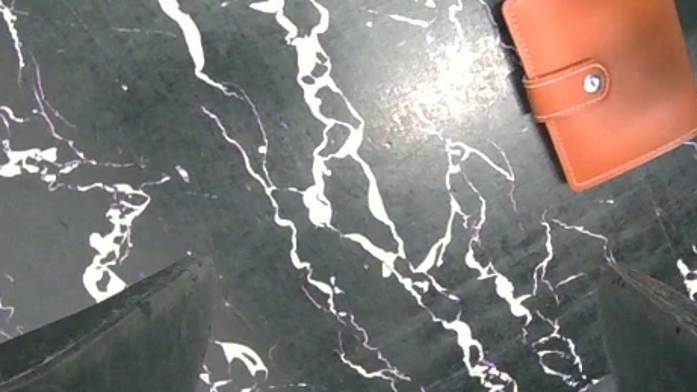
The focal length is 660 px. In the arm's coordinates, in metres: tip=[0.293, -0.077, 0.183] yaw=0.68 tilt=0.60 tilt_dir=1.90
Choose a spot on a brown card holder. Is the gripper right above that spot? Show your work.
Brown card holder: at (601, 57)
Spot straight below the gripper: (323, 125)
Error right in the image: about 0.128 m
Error up in the image: about 0.031 m
Image right, in the arm's axes = (cos(yaw), sin(yaw)) = (cos(0.68), sin(0.68)) = (0.778, 0.629)
Image up, in the arm's axes = (-sin(yaw), cos(yaw)) = (-0.629, 0.778)
Move = error right * image right + error up * image up = 0.128 * (0.778, 0.629) + 0.031 * (-0.629, 0.778) = (0.080, 0.105) m
New position = tip + move = (0.293, -0.077) + (0.080, 0.105) = (0.373, 0.028) m
Length of the move = sqrt(0.080^2 + 0.105^2) = 0.132 m
Lined up (within 0.02 m)? 0.132 >= 0.02, so no
